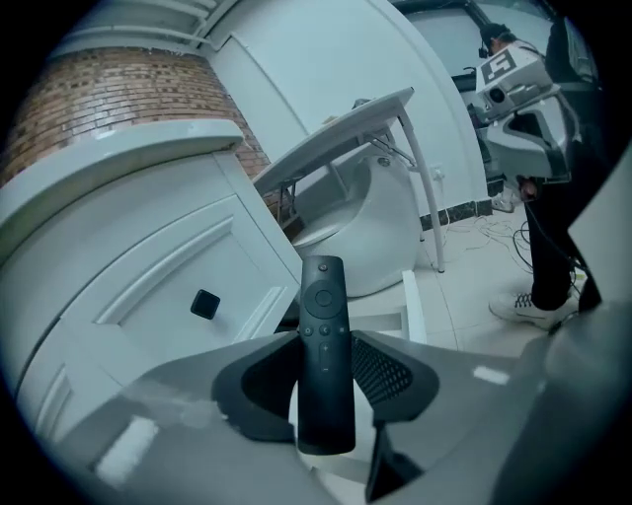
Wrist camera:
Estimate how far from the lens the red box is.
not visible

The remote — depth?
roughly 3.7 in

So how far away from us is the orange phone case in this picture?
not in the image

